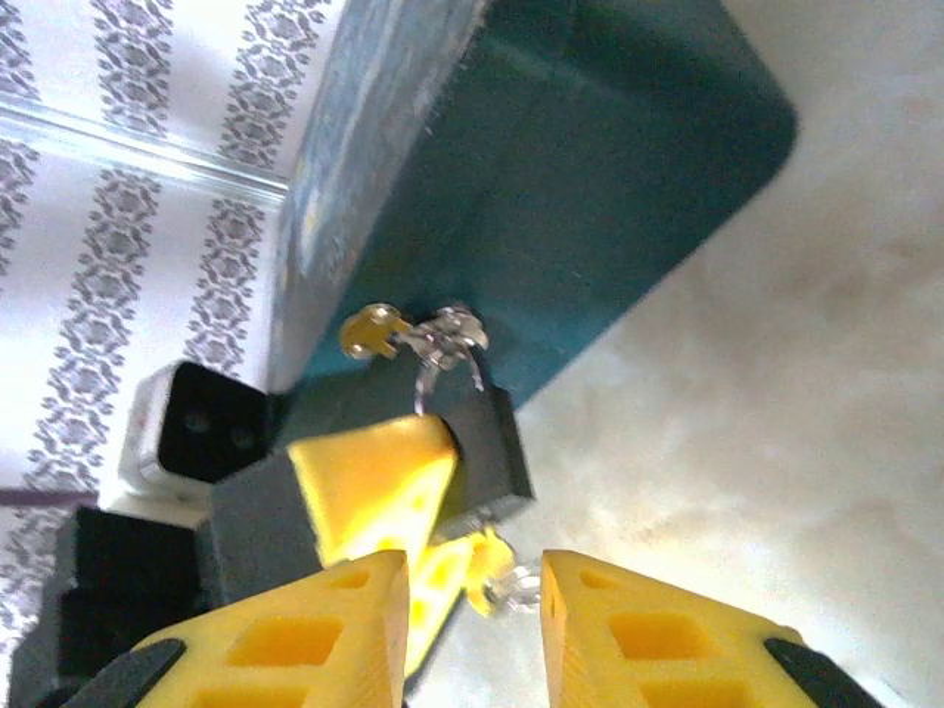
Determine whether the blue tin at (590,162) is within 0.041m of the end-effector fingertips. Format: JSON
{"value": false}

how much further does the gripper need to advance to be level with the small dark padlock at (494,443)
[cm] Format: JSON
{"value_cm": 4.0}

